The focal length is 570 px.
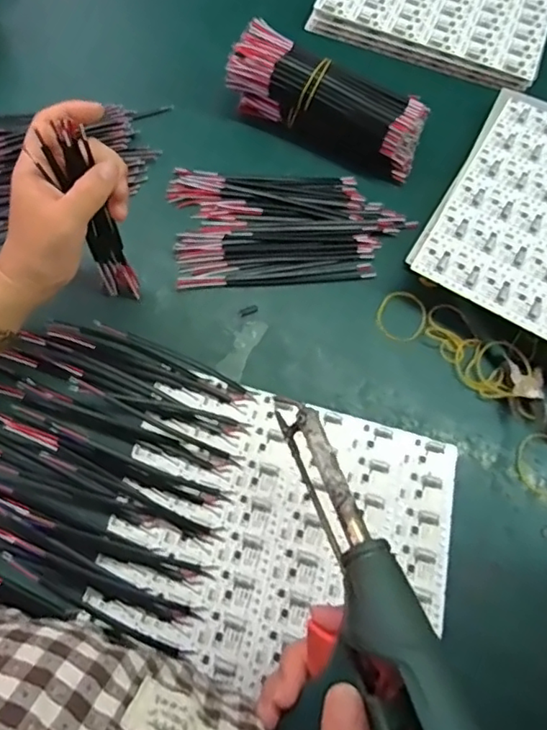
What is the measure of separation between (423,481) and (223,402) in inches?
6.36

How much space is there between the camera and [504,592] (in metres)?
0.46

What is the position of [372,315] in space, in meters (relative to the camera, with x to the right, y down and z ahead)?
(0.082, -0.048, 0.505)

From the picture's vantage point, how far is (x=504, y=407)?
0.50 metres

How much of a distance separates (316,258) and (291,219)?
4.4 centimetres

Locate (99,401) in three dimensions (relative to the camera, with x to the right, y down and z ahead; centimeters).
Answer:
(-14.0, 2.5, 45.0)

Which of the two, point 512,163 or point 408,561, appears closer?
point 408,561

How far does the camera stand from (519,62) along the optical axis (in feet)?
1.93

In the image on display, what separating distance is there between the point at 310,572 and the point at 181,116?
1.417 feet

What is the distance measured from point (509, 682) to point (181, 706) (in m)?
0.25

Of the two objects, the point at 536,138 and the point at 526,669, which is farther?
the point at 536,138

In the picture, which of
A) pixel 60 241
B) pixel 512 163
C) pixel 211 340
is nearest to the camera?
pixel 60 241

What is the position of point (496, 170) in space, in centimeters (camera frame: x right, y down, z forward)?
(20.5, -18.5, 53.0)

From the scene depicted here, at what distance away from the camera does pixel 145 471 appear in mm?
444

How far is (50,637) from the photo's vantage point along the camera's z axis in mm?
274

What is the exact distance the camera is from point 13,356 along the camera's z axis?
0.45m

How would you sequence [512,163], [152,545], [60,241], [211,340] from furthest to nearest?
[512,163] > [211,340] > [152,545] > [60,241]

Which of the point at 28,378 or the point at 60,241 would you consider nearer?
the point at 60,241

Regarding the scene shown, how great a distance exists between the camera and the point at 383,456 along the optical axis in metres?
0.47

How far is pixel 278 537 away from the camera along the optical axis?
444 mm

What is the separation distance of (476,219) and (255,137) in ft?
0.74

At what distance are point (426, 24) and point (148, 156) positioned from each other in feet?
1.13

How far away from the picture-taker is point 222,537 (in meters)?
0.44
